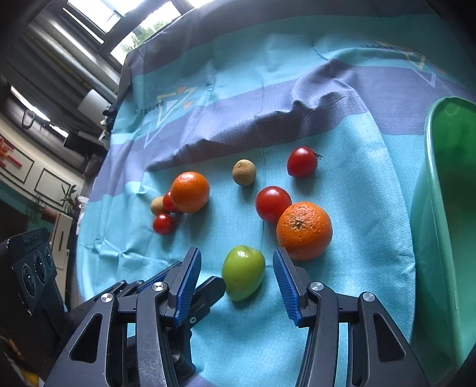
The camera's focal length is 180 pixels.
For a two-finger grasp, how wide is the green fruit?
A: 0.06 meters
B: 0.03 meters
C: 0.23 meters
D: 0.12 meters
B

Estimate how far from the lens the teal cloth is.
A: 0.12 meters
B: 0.08 meters
C: 0.28 meters
D: 0.19 meters
A

